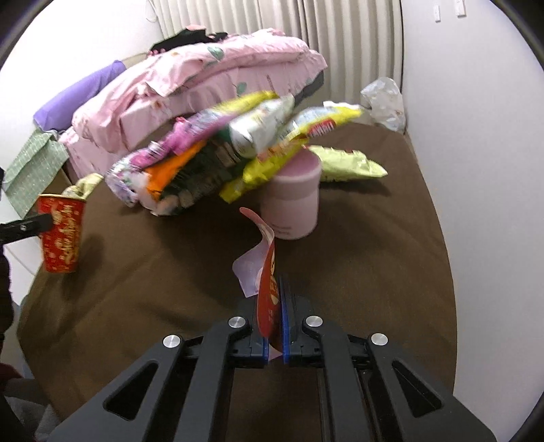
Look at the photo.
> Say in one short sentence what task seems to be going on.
Robot grippers seem to be picking up and moving items on a table.
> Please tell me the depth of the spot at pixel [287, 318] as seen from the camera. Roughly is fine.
0.08 m
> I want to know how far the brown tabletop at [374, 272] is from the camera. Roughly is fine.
0.16 m
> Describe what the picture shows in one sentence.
A black gripper reaches over a dark brown table holding colourful snack packets and a pink container, with another gripper at the left and a bed with pink bedding in the background.
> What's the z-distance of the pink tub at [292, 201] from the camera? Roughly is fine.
0.15 m
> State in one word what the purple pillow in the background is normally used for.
Sleeping
